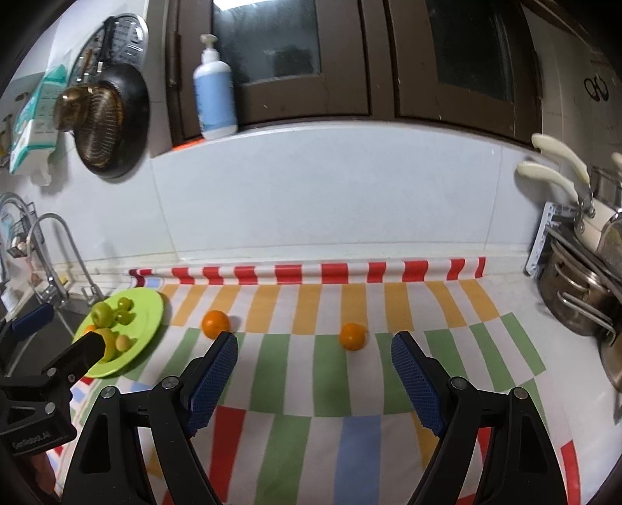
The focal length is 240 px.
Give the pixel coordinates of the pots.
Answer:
(575,295)

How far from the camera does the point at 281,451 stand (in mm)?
178

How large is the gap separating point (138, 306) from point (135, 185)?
8.96 inches

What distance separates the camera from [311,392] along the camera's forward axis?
23.7 centimetres

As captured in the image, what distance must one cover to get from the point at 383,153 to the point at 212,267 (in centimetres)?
33.4

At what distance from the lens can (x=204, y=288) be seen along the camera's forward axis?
0.409 meters

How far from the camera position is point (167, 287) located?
418 millimetres

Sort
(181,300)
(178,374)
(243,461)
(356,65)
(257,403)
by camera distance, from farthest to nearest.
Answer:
(181,300) > (356,65) > (178,374) > (257,403) > (243,461)

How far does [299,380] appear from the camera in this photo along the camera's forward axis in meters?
0.250

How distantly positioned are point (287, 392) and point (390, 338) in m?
0.146

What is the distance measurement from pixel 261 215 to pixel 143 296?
28.0 centimetres

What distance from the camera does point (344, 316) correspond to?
1.090 feet

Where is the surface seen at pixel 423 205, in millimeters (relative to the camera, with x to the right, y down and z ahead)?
(171, -98, 340)

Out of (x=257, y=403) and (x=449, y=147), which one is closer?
(x=257, y=403)

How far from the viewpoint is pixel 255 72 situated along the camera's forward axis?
0.979ft

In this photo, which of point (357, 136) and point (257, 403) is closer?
point (257, 403)

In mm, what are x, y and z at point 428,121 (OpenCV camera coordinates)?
(194, -250, 319)

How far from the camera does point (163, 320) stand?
339mm
